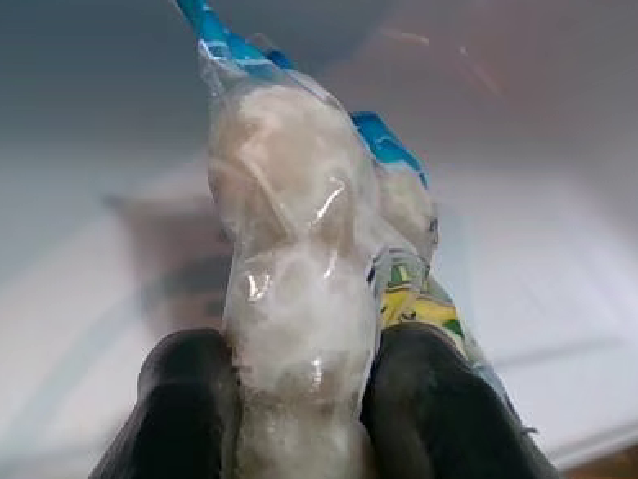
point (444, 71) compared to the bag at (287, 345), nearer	the bag at (287, 345)
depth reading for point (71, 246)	0.16 metres
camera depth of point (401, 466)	0.07 metres
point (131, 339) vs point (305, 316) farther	point (131, 339)
